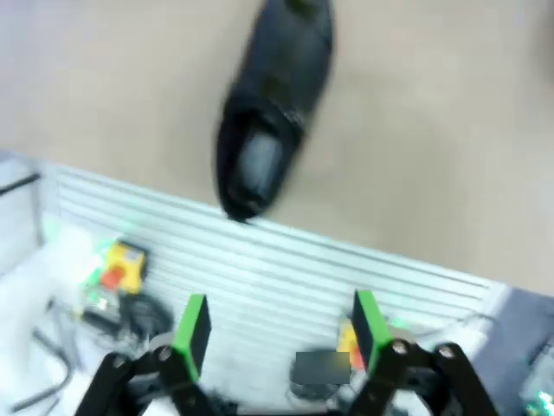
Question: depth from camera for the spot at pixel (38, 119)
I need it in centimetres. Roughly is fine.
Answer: 38 centimetres

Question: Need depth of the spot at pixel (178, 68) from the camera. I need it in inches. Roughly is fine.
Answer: 13 inches

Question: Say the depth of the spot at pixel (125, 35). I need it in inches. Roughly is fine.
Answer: 13 inches

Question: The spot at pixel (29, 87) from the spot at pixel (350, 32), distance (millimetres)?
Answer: 482 millimetres

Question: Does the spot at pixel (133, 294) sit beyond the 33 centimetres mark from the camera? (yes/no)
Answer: yes

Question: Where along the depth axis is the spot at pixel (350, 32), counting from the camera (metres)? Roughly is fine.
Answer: 0.29 metres

